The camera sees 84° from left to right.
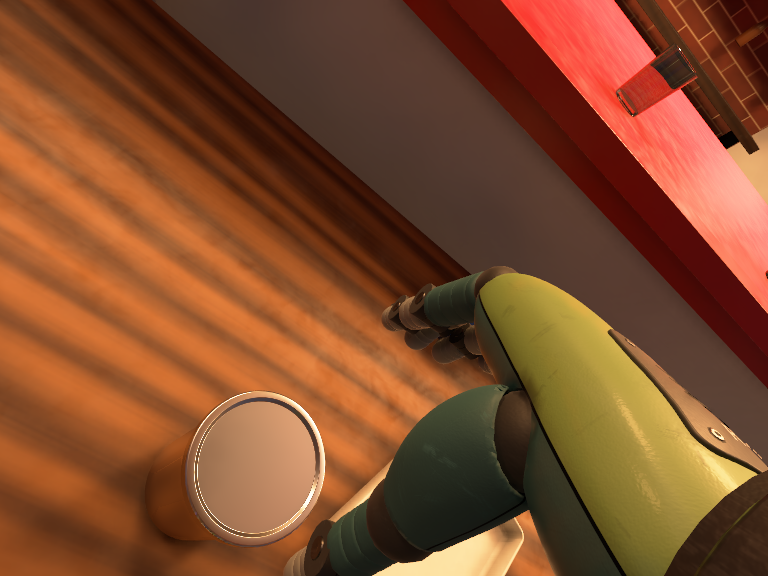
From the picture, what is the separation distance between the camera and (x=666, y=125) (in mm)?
960

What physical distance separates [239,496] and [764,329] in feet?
2.560

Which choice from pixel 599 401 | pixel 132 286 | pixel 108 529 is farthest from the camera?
pixel 132 286

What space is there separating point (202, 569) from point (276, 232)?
33.8 cm

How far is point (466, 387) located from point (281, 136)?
1.419 ft

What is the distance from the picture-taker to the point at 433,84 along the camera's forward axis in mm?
633

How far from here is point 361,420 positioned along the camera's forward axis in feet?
1.556

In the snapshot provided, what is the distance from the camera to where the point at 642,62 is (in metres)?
1.198

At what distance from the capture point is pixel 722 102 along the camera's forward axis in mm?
2265

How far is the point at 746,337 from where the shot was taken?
0.734 metres

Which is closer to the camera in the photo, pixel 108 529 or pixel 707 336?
pixel 108 529

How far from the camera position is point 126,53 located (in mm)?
490

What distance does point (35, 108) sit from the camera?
402mm

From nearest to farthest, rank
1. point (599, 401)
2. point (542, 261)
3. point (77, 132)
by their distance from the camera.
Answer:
1. point (599, 401)
2. point (77, 132)
3. point (542, 261)

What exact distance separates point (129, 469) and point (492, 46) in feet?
1.796

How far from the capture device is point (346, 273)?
1.815ft

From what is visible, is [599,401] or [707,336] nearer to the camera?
[599,401]

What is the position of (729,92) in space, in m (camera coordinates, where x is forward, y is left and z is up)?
(2.450, -1.979, 1.120)

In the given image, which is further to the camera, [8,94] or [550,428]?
[8,94]

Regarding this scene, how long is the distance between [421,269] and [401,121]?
0.244 m

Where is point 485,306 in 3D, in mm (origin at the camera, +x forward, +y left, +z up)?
(124, -30, -5)

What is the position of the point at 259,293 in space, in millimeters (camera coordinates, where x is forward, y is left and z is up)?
(464, 135, -6)

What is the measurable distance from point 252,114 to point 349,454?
447 mm
